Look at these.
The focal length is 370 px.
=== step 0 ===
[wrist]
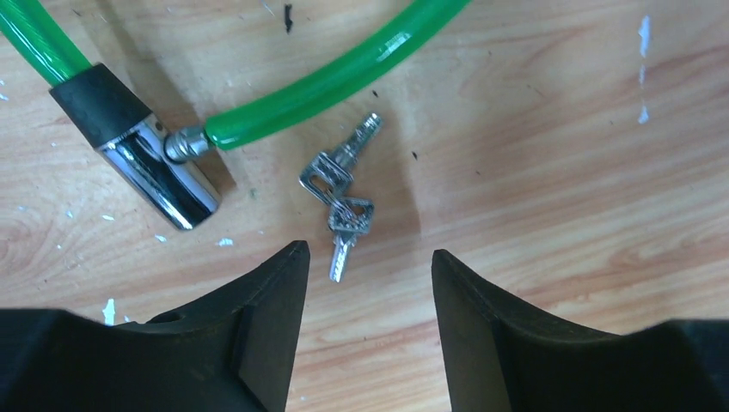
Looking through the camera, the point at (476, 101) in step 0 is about 14.9 centimeters away.
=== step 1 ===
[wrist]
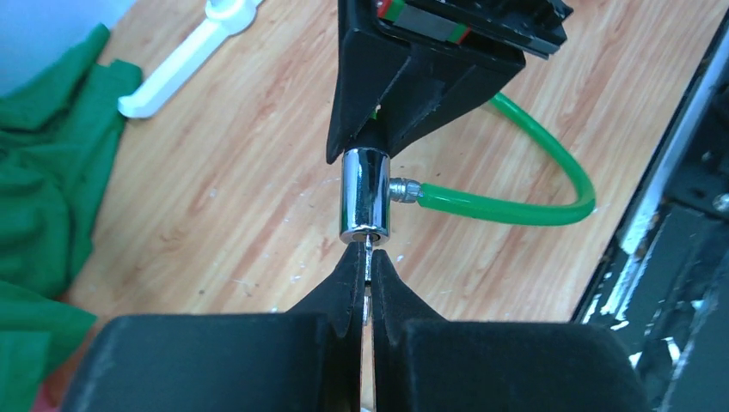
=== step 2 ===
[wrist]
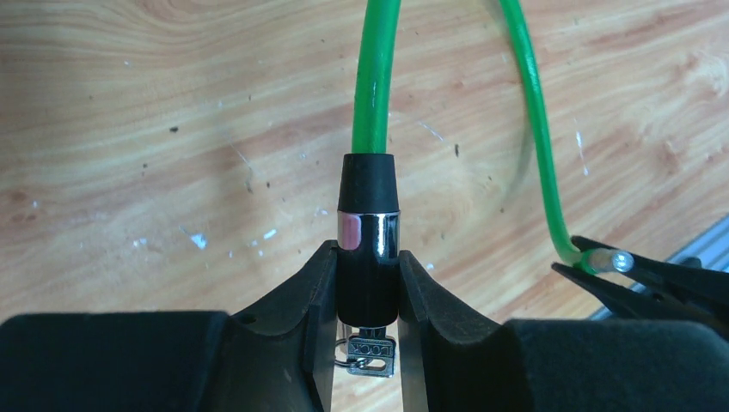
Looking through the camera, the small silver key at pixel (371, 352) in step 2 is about 12.6 centimeters away.
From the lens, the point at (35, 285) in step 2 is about 19.0 centimeters away.
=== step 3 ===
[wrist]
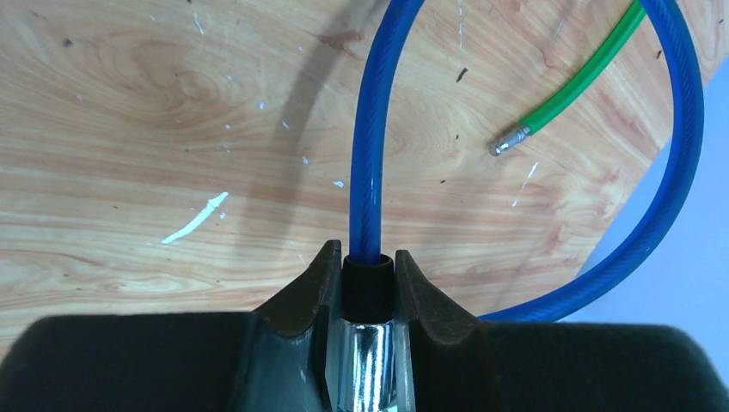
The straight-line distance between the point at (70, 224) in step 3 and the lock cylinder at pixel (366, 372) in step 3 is 12.0 centimeters.
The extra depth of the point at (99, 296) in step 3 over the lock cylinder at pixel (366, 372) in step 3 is 3.2 centimeters.
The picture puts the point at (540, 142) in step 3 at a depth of 29.5 centimeters.
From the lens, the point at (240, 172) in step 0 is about 14.9 centimeters away.
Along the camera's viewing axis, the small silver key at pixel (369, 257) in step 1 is 12.7 centimeters out.
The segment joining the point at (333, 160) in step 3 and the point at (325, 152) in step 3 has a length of 0.7 centimeters.
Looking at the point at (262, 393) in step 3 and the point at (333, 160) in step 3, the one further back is the point at (333, 160) in step 3.
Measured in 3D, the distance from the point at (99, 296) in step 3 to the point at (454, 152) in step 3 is 20.3 centimeters.
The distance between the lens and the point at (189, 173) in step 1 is 41.9 centimeters.
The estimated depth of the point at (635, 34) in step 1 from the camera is 34.4 centimeters.
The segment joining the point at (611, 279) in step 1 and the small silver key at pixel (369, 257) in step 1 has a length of 24.2 centimeters.
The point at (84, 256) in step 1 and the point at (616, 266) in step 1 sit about 52.5 centimeters from each other.
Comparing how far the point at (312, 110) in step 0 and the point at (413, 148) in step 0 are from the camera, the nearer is the point at (312, 110) in step 0.
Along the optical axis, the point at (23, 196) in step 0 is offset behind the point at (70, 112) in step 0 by 3.3 centimeters.
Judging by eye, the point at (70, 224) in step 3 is 13.5 centimeters from the camera.
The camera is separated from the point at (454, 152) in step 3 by 24.0 centimeters.
